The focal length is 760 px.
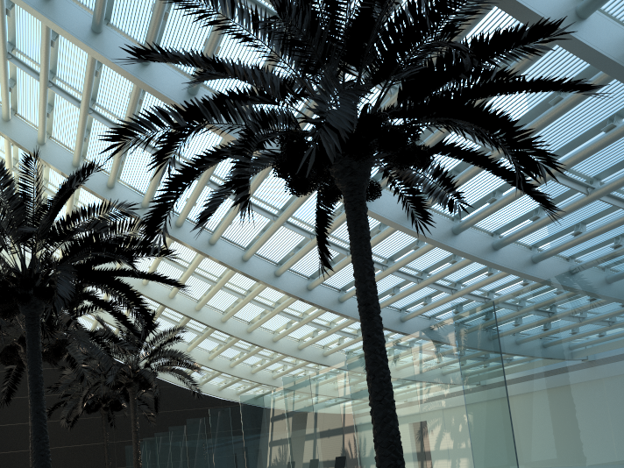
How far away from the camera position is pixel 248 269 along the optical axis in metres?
20.2

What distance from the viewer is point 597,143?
1167cm

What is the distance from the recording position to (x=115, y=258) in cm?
1273

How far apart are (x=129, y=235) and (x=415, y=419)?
5.74m

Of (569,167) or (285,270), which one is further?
(285,270)

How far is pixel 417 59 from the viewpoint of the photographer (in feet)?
24.9

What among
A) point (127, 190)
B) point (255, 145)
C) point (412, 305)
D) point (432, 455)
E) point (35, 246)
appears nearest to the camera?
point (255, 145)

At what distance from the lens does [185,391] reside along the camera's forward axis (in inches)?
1465

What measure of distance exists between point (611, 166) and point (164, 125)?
8.03m

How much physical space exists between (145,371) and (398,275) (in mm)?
10315

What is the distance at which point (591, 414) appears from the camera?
21.5ft

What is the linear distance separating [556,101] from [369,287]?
4.95 metres

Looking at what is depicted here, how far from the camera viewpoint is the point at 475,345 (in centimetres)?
775

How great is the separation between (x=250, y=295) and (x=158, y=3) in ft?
37.4

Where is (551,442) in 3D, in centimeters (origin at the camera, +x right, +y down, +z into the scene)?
(227, 196, 703)

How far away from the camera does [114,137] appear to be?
762cm

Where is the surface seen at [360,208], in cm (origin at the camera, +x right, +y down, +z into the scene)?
(53, -27, 837)

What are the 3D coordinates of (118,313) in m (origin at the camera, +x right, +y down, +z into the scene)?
(-3.49, 1.43, 13.76)

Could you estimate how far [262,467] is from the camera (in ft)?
49.4

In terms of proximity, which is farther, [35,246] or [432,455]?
[35,246]

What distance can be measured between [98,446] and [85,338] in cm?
2077

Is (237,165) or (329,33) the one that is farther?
(329,33)

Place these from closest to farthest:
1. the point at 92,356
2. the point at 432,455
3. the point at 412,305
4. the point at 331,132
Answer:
the point at 331,132
the point at 432,455
the point at 412,305
the point at 92,356
